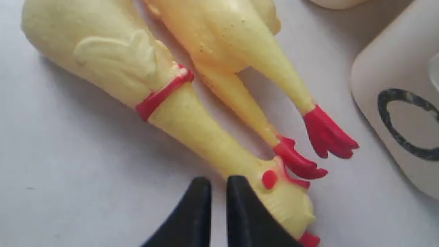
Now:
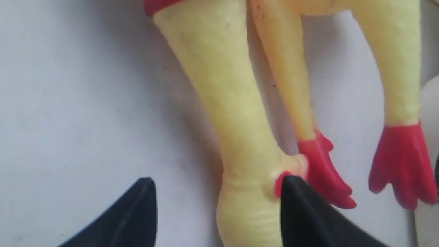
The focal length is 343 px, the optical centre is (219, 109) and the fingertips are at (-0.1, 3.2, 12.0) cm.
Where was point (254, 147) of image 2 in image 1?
[239, 165]
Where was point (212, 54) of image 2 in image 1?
[188, 125]
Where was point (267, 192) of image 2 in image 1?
[261, 188]
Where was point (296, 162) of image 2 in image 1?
[274, 161]
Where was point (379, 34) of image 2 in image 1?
[267, 71]
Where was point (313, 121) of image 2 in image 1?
[273, 131]
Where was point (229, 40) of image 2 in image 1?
[192, 113]
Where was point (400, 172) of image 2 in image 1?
[325, 139]
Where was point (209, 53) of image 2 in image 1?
[186, 125]
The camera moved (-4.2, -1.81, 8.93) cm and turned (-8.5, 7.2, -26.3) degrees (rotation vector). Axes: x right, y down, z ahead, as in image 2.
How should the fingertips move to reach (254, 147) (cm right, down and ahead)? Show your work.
Match in image 1: (239, 165)
Lens distortion: small
Without the rotation = (239, 165) rotated by (8.5, -7.2, 26.3) degrees = (182, 109)
Disparity in x = 182 − 254 = -72 px
Pixels from centre = 182 − 219 = -37 px
Depth = (focal length × move right − pixels from centre × move ahead) ÷ disparity = (343 × (-4.2) − (-37) × 8.93) ÷ (-72) = (-1440.6 − (-330.41)) ÷ (-72) = -1110.19 ÷ (-72) = 15.4 cm
Right of the camera = (x − centre x) × depth ÷ focal length = (254 − 219) × 15.4 ÷ 343 = 1.6 cm
Down from the camera = (y − centre y) × depth ÷ focal length = (147 − 109) × 15.4 ÷ 343 = 1.7 cm
Offset = (right, down, depth) − fingertips = (1.6, 1.7, 15.4) − (-0.1, 3.2, 12.0) = (1.7, -1.5, 3.4) cm
Between the fingers? no
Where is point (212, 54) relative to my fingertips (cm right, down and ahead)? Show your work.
Match in image 1: (188, 125)
Lens distortion: small
Without the rotation = (188, 125) rotated by (8.5, -7.2, 26.3) degrees = (153, 50)
Disparity in x = 153 − 212 = -59 px
Pixels from centre = 153 − 219 = -66 px
Depth = (focal length × move right − pixels from centre × move ahead) ÷ disparity = (343 × (-4.2) − (-66) × 8.93) ÷ (-59) = (-1440.6 − (-589.38)) ÷ (-59) = -851.22 ÷ (-59) = 14.4 cm
Right of the camera = (x − centre x) × depth ÷ focal length = (212 − 219) × 14.4 ÷ 343 = -0.3 cm
Down from the camera = (y − centre y) × depth ÷ focal length = (54 − 109) × 14.4 ÷ 343 = -2.3 cm
Offset = (right, down, depth) − fingertips = (-0.3, -2.3, 14.4) − (-0.1, 3.2, 12.0) = (-0.2, -5.5, 2.4) cm
Between the fingers? no
